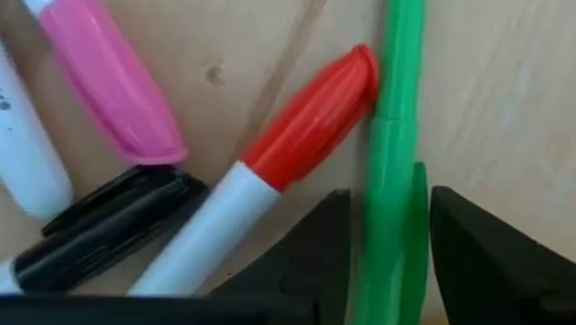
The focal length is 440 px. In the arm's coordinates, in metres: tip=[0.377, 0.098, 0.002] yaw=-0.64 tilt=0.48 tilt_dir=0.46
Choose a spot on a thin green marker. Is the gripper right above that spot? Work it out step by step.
Thin green marker: at (395, 86)
Where the gripper would land: (385, 203)
Error right in the picture ≈ 0.000 m
Error up in the picture ≈ 0.029 m
Picture right, in the arm's axes = (cos(yaw), sin(yaw)) = (cos(-0.64), sin(-0.64)) = (0.802, -0.597)
Picture up, in the arm's axes = (-sin(yaw), cos(yaw)) = (0.597, 0.802)
Move = error right · picture right + error up · picture up = 0.000 · (0.802, -0.597) + 0.029 · (0.597, 0.802) = (0.017, 0.023) m
Goal = tip + move = (0.377, 0.098) + (0.017, 0.023) = (0.394, 0.121) m
Length of the move = √(0.017² + 0.023²) = 0.029 m
Lined up (within 0.02 m)? 0.029 ≥ 0.02, so no
